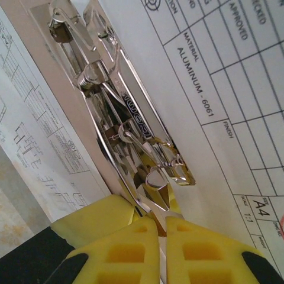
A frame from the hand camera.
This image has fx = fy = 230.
Sideways adjustment for the chrome clip @ (127,121)? Use cm.
Answer:
1.5 centimeters to the left
Report the distance the chrome clip @ (127,121) lies ahead of the fingertips along the gripper's heading. Use cm.
Answer:
about 1.7 centimeters
